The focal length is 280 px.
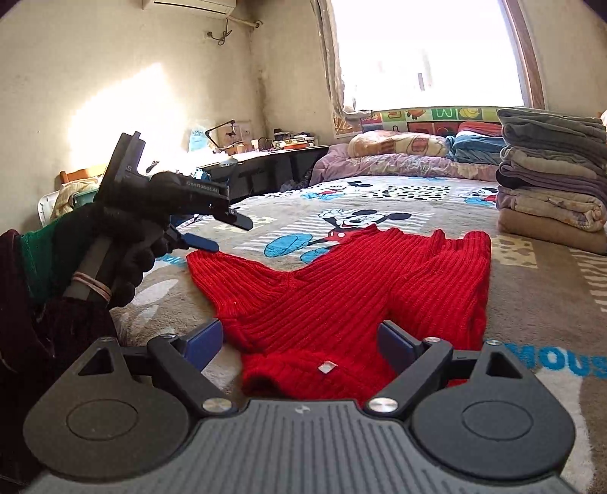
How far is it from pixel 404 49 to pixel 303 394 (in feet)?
7.050

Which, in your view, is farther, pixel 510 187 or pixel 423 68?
pixel 423 68

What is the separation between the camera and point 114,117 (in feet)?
4.455

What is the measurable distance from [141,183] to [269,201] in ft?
2.594

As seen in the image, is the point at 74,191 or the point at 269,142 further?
the point at 269,142

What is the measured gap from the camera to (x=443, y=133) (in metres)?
1.515

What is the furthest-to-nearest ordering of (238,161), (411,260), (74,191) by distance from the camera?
(238,161)
(74,191)
(411,260)

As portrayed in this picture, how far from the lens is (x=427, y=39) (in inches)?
53.91

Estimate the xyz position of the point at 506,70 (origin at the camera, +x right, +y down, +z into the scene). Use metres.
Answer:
(1.357, -1.222, 1.165)

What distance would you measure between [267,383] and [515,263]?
0.369 meters

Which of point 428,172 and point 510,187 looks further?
point 428,172

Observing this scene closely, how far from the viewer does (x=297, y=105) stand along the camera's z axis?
2.139 meters

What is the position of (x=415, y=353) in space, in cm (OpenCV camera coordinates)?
(4.1, 3.4, 9.1)

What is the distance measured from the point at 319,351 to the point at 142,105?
198.9cm

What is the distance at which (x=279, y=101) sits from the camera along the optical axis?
2.231m

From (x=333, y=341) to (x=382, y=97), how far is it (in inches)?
77.96

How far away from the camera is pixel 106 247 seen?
21.4 centimetres

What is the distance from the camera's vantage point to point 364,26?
5.060 feet

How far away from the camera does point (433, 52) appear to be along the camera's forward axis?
55.02 inches

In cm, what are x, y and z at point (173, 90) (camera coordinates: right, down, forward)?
(-91.9, -120.8, 165.0)

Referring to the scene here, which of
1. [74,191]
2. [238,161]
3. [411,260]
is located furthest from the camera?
[238,161]

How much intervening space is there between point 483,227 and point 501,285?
244 millimetres

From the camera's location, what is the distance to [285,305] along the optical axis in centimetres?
29.2
